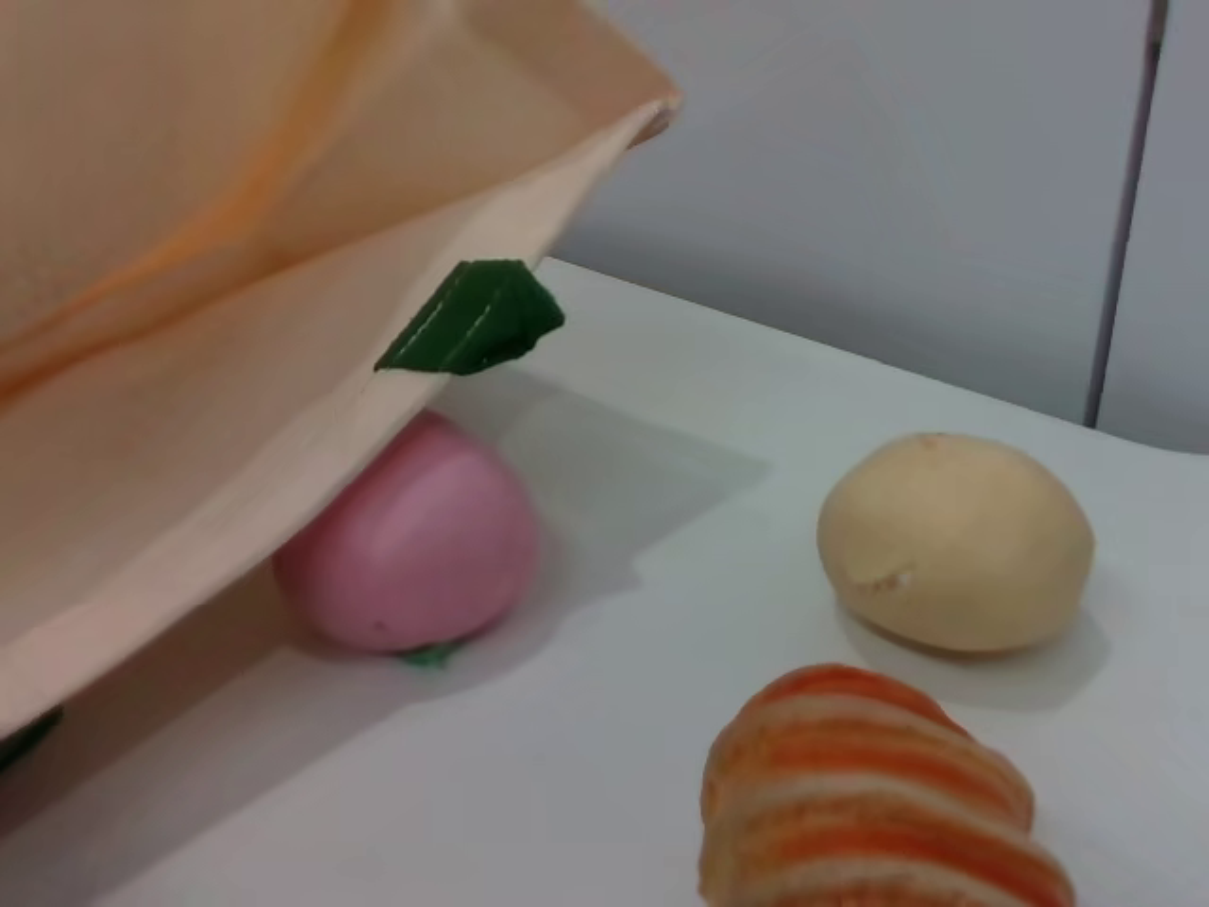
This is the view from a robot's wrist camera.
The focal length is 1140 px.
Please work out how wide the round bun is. Approximately 62 mm.
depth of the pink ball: Approximately 267 mm.
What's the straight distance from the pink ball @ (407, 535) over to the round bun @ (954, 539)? Approximately 126 mm.
